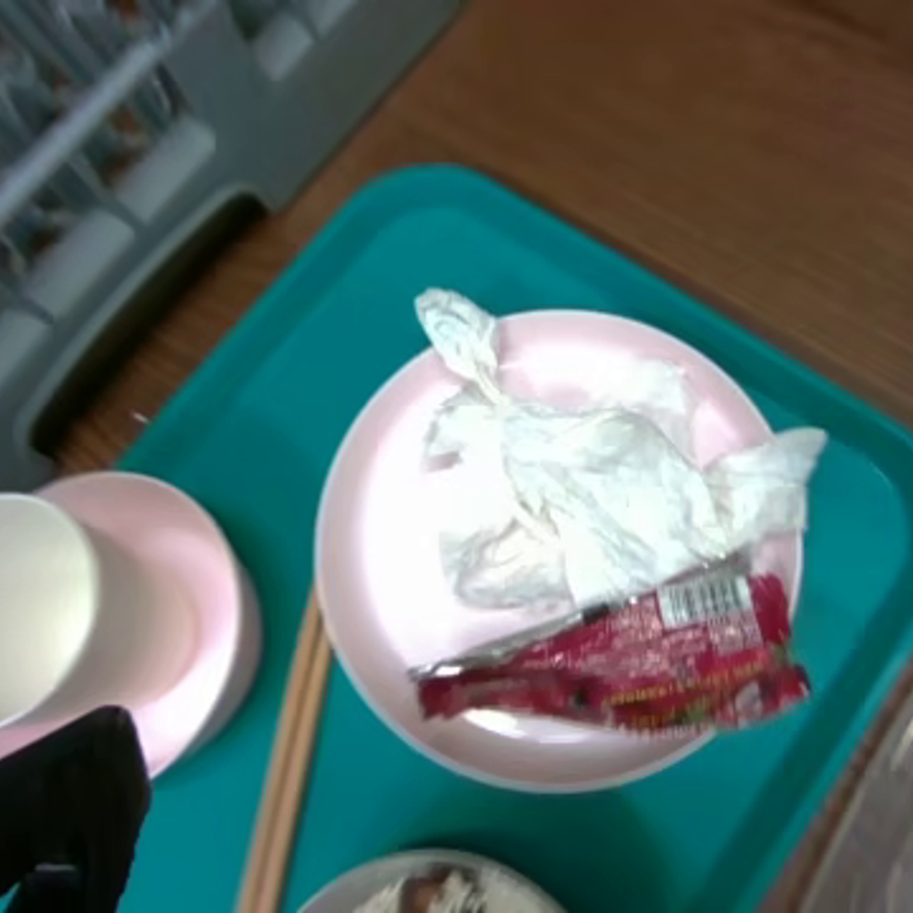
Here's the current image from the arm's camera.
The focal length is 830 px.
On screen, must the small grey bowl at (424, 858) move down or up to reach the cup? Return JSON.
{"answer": "up"}
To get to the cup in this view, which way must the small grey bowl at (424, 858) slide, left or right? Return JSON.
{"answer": "left"}
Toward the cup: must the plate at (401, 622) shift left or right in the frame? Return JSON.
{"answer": "left"}
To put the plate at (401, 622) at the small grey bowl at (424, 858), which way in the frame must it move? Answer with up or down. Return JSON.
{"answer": "down"}
